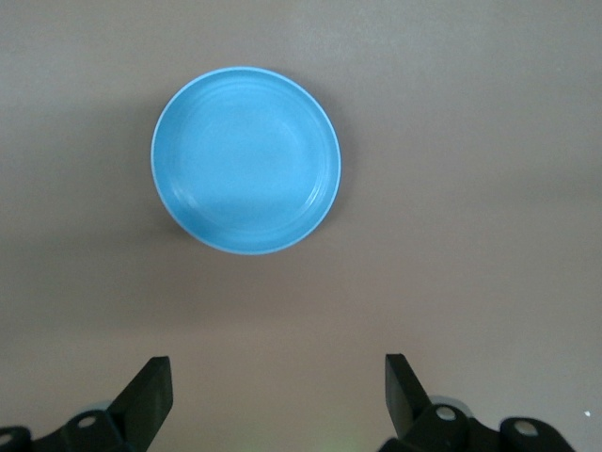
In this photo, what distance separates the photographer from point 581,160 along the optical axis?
40.7 centimetres

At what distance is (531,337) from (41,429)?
28.63 inches

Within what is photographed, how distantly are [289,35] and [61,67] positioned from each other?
0.231 meters

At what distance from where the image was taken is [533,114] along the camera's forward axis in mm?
387

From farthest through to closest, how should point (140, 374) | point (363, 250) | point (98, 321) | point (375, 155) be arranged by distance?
point (98, 321), point (363, 250), point (375, 155), point (140, 374)

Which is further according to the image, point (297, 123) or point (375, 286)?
point (375, 286)

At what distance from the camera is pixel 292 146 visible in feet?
1.284

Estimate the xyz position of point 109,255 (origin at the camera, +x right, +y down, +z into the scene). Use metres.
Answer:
(-0.235, 0.034, 0.440)

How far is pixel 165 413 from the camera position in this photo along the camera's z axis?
0.143 meters

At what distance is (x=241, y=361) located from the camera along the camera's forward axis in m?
0.503

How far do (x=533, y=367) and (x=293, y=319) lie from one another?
0.356 meters

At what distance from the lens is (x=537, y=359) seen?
512 millimetres

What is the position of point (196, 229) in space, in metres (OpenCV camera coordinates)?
(-0.120, 0.002, 0.408)

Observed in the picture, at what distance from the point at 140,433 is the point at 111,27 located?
373mm

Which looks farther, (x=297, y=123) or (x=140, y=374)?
(x=297, y=123)

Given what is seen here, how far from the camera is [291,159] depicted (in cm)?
39.6

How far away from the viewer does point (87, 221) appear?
423mm
